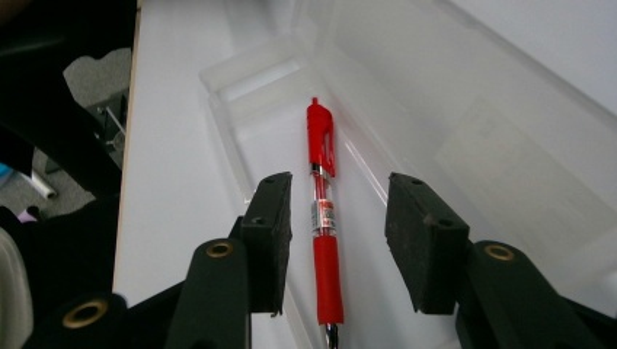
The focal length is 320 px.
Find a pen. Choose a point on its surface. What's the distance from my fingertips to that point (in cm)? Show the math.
Where the fingertips would meet: pixel (333, 192), depth ≈ 11.2 cm
Pen: pixel (320, 124), depth ≈ 18.7 cm
Ahead = object depth - fingertip depth = 18.7 - 11.2 = 7.5 cm
Right of the fingertips ≈ -0.1 cm
Down from the fingertips ≈ -3.6 cm
Total distance = √(ahead² + right² + down²) = √(7.5² + (-0.1)² + (-3.6)²) = 8.3 cm
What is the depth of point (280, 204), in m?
0.083
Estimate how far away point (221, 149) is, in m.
0.208
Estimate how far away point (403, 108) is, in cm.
18.9
